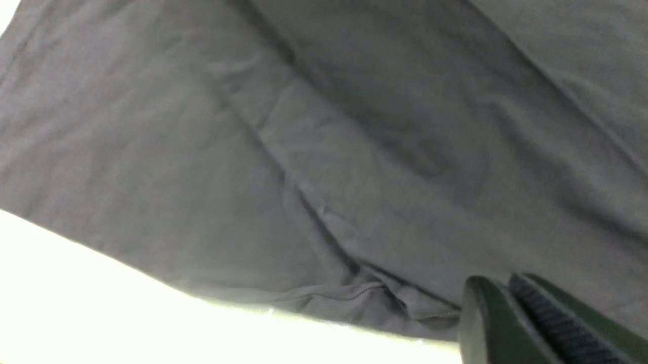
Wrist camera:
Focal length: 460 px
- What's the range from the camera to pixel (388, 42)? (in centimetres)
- ~34.8 centimetres
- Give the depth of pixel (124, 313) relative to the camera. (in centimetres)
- ~31.8 centimetres
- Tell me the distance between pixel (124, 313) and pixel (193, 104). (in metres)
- ~0.158 metres
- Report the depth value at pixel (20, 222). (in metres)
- ~0.339 metres
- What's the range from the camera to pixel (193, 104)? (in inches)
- ~13.8 inches
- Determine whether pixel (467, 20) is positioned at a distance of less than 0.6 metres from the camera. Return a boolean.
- true
